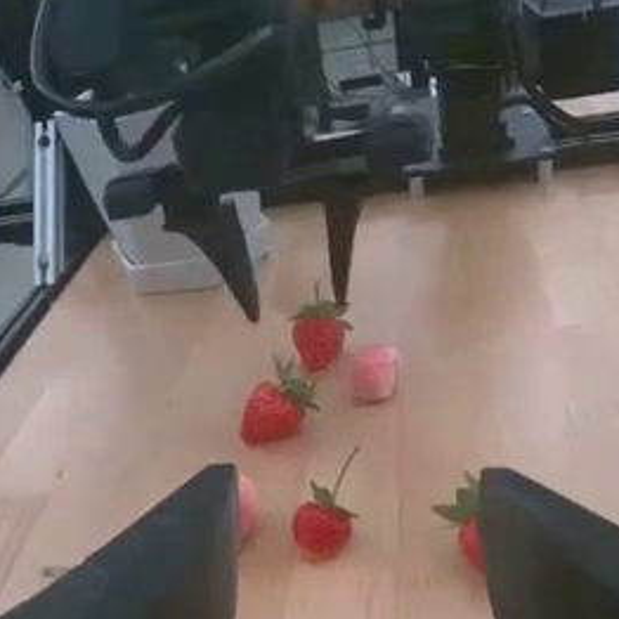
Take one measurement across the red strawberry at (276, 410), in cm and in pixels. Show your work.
Physical size ≈ 4.6 cm
Endpoints: (251, 443), (302, 378)
Size in the image = √((302 − 251)² + (443 − 378)²) = 83 px
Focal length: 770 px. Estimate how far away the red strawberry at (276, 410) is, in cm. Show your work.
Depth = focal length × physical size ÷ size in the image = 770 × 4.6 ÷ 83 = 42.7 cm
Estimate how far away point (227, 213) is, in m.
0.429
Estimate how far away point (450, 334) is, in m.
0.481
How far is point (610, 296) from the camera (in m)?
0.482
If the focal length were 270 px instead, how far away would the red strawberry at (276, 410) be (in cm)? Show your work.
Depth = focal length × physical size ÷ size in the image = 270 × 4.6 ÷ 83 = 15.0 cm
